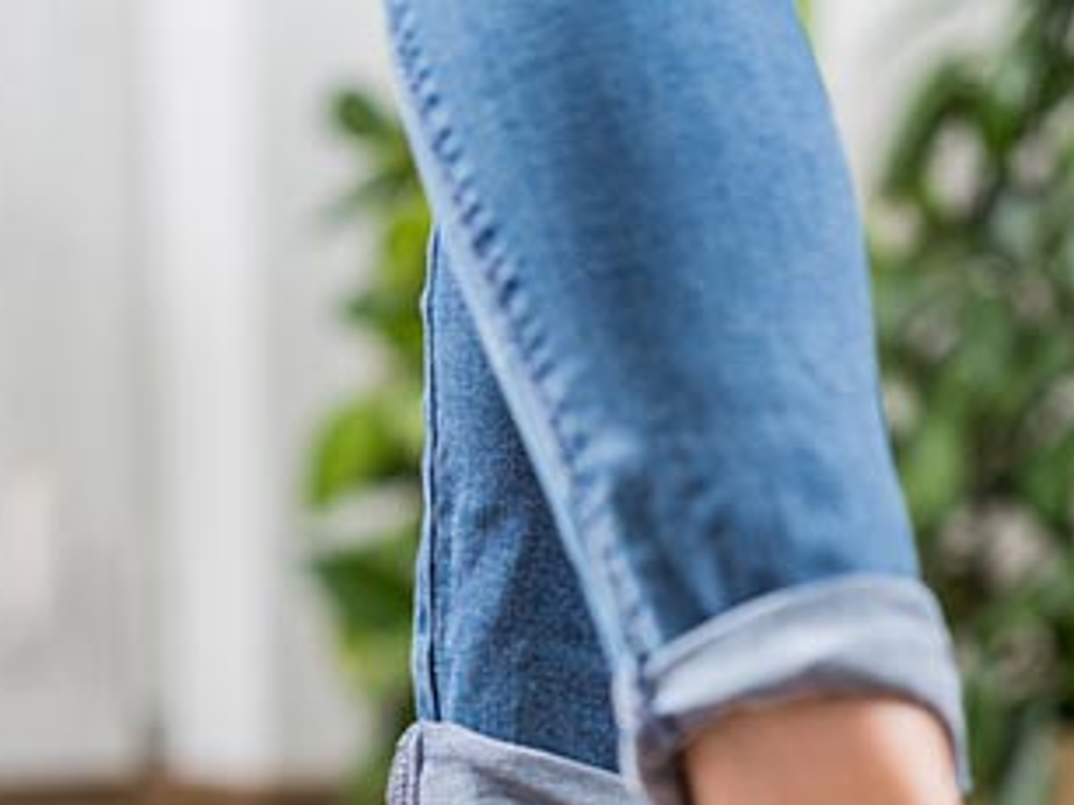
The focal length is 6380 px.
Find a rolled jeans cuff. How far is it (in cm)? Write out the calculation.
Position in the image: (788, 670)
Endpoints: (624, 733), (942, 621)
Apparent span = √((942 − 624)² + (733 − 621)²) = 337 px
Real span ≈ 9.9 cm
Distance = focal length × real span / apparent span = 6380 × 9.9 / 337 = 187.4 cm
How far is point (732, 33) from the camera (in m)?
1.917
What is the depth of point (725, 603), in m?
1.869
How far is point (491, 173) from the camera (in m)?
1.912
